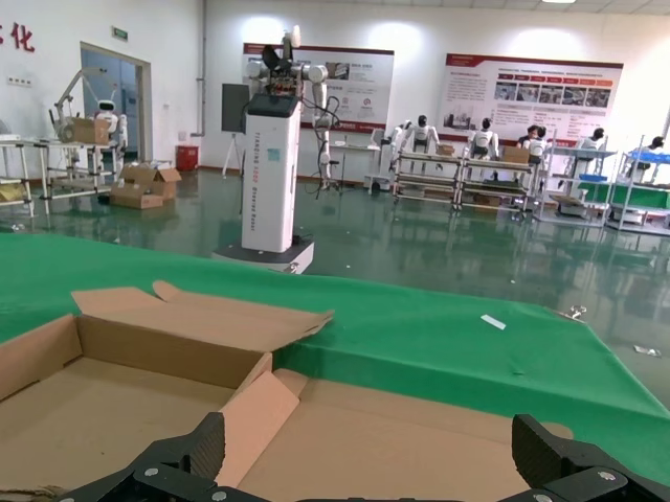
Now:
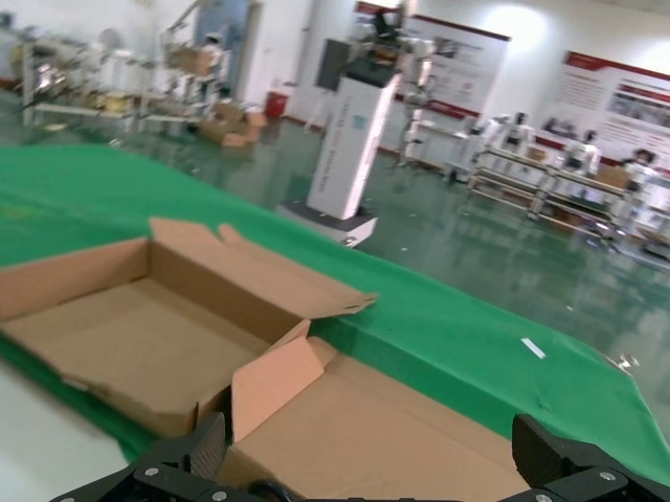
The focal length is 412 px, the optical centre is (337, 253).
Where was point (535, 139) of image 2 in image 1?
[440, 137]
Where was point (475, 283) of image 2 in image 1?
[423, 282]
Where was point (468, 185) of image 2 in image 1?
[392, 192]
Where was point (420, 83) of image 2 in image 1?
[323, 105]
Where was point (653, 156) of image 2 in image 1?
[544, 130]
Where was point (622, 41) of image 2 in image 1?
[489, 36]
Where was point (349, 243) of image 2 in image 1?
[292, 269]
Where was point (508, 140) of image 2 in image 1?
[417, 143]
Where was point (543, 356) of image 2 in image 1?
[505, 326]
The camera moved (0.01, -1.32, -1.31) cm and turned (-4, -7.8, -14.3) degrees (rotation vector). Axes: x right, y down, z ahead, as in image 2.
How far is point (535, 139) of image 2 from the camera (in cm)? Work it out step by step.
Same point in image 1: (440, 137)
Lens distortion: small
Without the rotation = (440, 137) rotated by (4, 7.8, 14.3) degrees = (536, 138)
Disparity in x = 536 - 535 = 1 px, too small to triangulate
Estimated depth ≈ 577.2 cm
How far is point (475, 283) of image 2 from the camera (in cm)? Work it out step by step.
Same point in image 1: (423, 282)
Lens distortion: small
Without the rotation = (423, 282) rotated by (4, 7.8, 14.3) degrees = (476, 282)
Disparity in x = 476 - 475 = 1 px, too small to triangulate
Estimated depth ≈ 307.8 cm
